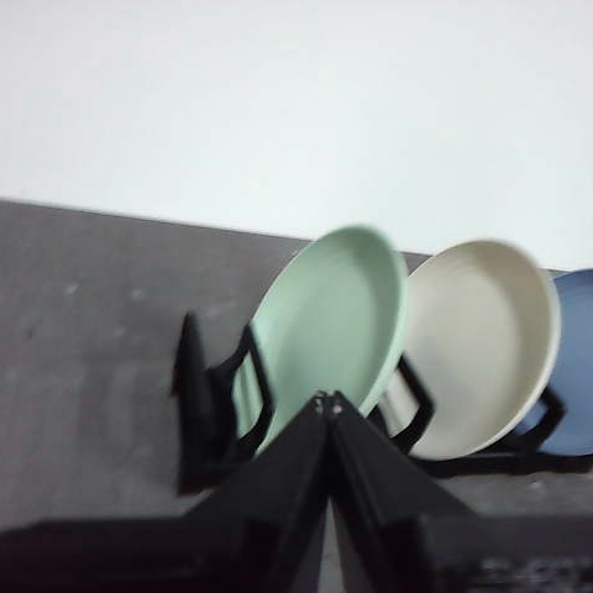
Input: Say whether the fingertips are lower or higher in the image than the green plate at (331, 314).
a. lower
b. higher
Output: a
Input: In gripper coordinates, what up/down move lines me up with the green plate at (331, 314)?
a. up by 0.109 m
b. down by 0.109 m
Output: b
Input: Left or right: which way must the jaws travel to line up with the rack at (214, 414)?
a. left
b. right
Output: a
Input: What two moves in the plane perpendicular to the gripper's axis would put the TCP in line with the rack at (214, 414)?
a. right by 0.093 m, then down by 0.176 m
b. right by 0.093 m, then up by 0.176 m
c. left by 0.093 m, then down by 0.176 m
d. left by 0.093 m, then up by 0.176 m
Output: c
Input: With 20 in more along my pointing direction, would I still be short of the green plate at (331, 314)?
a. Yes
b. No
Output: b
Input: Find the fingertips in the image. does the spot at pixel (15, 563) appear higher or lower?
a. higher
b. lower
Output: b
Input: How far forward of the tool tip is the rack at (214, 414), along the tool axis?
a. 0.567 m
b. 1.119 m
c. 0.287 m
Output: c
